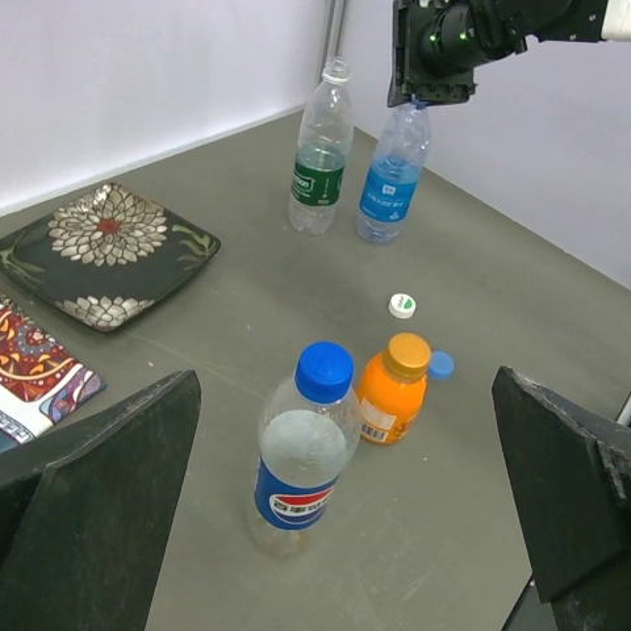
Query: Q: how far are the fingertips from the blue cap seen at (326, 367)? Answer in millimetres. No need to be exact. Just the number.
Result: 120
